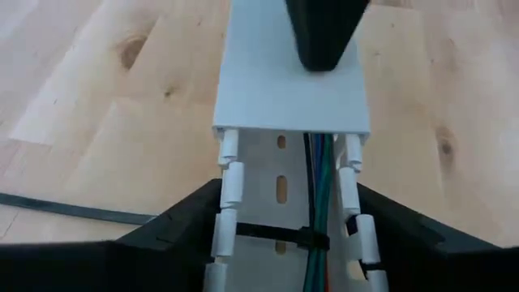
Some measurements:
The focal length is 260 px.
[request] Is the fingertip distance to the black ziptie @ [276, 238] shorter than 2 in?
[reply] yes
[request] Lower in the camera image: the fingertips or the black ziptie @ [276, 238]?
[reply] the black ziptie @ [276, 238]
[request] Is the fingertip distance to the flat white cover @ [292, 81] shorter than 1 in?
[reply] no
